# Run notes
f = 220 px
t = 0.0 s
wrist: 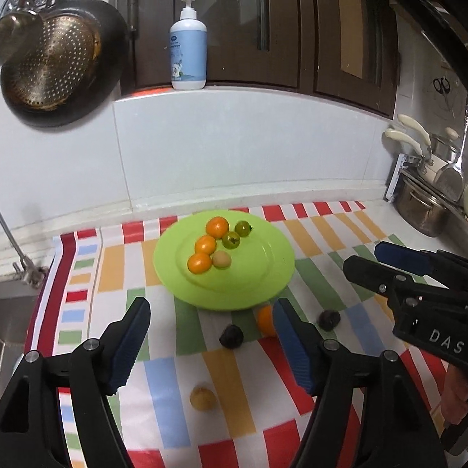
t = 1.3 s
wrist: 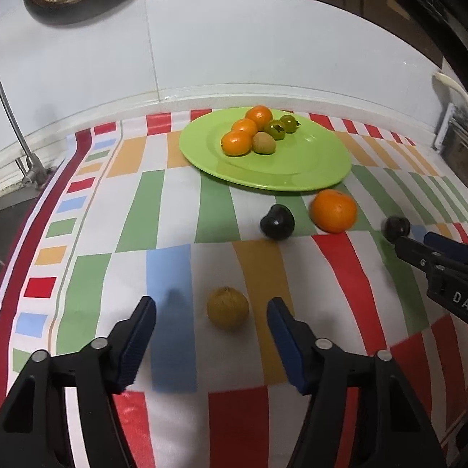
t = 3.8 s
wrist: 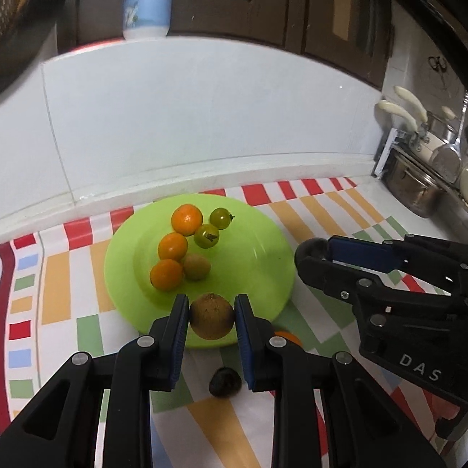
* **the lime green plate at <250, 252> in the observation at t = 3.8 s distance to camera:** 26.9 cm
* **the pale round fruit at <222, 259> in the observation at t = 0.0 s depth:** 32.2 cm
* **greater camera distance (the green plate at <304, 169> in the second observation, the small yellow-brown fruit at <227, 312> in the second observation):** the green plate
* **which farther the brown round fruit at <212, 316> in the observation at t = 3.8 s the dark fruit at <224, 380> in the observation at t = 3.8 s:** the dark fruit
